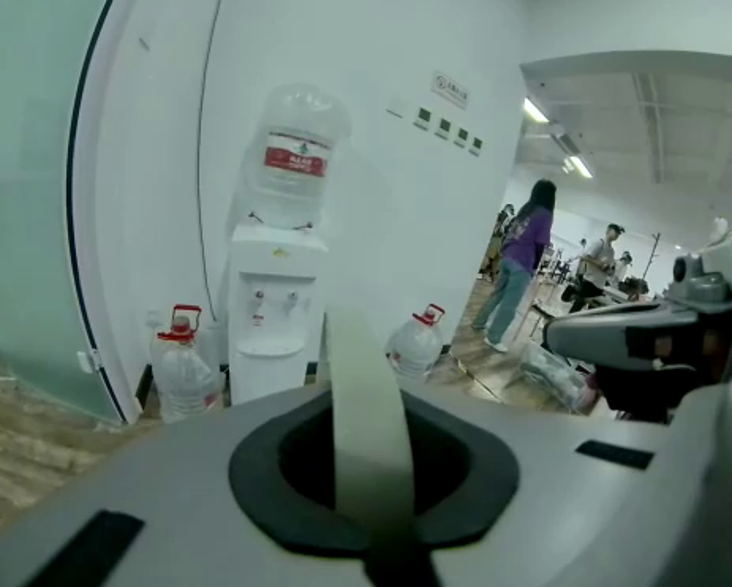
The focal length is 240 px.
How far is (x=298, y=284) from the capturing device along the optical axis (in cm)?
76.2

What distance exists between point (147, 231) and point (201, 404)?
0.651 metres

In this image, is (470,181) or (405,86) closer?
(405,86)

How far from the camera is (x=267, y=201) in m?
0.641

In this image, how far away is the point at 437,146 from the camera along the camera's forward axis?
997 mm

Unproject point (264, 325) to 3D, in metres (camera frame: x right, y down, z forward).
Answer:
(-0.348, 0.113, 0.791)

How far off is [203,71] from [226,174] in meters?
0.373

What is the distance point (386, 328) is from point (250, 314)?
839mm

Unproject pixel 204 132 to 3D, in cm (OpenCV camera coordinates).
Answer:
(-54.6, -52.7, 60.1)

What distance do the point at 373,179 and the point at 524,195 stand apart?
525.7cm

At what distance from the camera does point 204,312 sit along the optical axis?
2.942ft

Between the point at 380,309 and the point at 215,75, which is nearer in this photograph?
the point at 215,75

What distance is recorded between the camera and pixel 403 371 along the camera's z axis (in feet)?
4.254

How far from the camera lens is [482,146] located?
3.634 feet

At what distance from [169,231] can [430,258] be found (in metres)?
1.231

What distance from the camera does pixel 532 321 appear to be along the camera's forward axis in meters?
2.884

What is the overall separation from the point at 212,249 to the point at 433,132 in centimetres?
109.7

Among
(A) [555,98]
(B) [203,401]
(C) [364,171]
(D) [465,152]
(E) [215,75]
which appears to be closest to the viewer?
(E) [215,75]

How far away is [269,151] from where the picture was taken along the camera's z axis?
22.41 inches

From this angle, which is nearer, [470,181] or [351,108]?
[351,108]

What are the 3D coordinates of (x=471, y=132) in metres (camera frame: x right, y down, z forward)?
(0.568, -0.846, 1.036)

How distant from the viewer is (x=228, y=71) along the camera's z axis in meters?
0.530

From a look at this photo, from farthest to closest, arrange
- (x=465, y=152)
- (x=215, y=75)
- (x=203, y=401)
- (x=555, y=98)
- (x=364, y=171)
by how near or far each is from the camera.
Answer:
(x=555, y=98) → (x=465, y=152) → (x=364, y=171) → (x=203, y=401) → (x=215, y=75)
